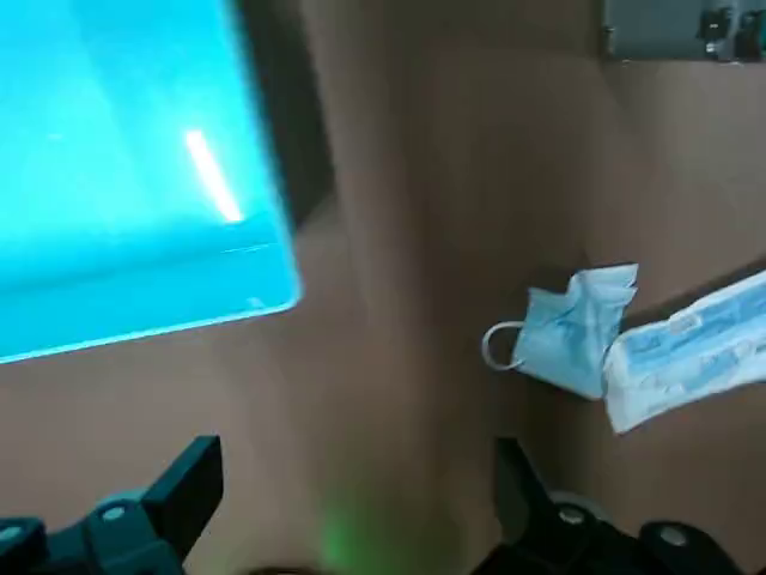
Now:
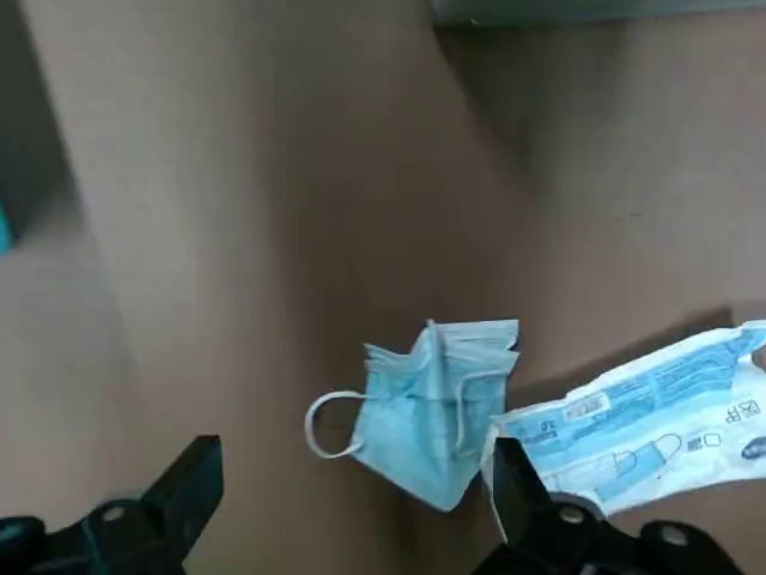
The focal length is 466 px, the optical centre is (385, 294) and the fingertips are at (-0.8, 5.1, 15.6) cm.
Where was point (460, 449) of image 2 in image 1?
[600, 358]
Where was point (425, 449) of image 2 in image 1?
[576, 359]
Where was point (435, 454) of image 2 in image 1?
[587, 362]
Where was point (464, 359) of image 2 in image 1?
[601, 295]
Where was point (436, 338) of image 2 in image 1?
[583, 281]
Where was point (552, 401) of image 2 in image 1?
[659, 322]
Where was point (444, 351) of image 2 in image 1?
[589, 291]
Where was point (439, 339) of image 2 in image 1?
[586, 282]
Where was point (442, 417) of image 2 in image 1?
[593, 336]
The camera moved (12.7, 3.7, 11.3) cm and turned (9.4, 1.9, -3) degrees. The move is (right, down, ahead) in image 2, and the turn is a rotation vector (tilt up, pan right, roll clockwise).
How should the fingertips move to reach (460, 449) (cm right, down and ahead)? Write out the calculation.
Match in image 1: (600, 358)
Lens distortion: small
Without the rotation = (600, 358) rotated by (-9.4, -1.9, 3) degrees = (584, 448)
Shift in x = 584 - 460 = 124 px
Pixels from centre = 584 - 385 = 199 px
Depth = (focal length · move right - pixels from centre · move ahead) / shift = (466 · 12.7 - 199 · 11.3) / 124 = (5918.2 - 2248.7) / 124 = 3669.5 / 124 = 29.6 cm
Right of the camera = (x - centre x) · depth / focal length = (460 - 385) · 29.6 / 466 = 4.8 cm
Down from the camera = (y - centre y) · depth / focal length = (449 - 294) · 29.6 / 466 = 9.8 cm
From the fingertips = (right, down, depth) - fingertips = (4.8, 9.8, 29.6) - (-0.8, 5.1, 15.6) = (5.6, 4.7, 14.0) cm
Between the fingers? no
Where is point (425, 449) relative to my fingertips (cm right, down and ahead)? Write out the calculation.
Match in image 1: (576, 359)
Lens distortion: small
Without the rotation = (576, 359) rotated by (-9.4, -1.9, 3) degrees = (559, 448)
Shift in x = 559 - 425 = 134 px
Pixels from centre = 559 - 385 = 174 px
Depth = (focal length · move right - pixels from centre · move ahead) / shift = (466 · 12.7 - 174 · 11.3) / 134 = (5918.2 - 1966.2) / 134 = 3952 / 134 = 29.5 cm
Right of the camera = (x - centre x) · depth / focal length = (425 - 385) · 29.5 / 466 = 2.5 cm
Down from the camera = (y - centre y) · depth / focal length = (449 - 294) · 29.5 / 466 = 9.8 cm
From the fingertips = (right, down, depth) - fingertips = (2.5, 9.8, 29.5) - (-0.8, 5.1, 15.6) = (3.3, 4.7, 13.9) cm
Between the fingers? no
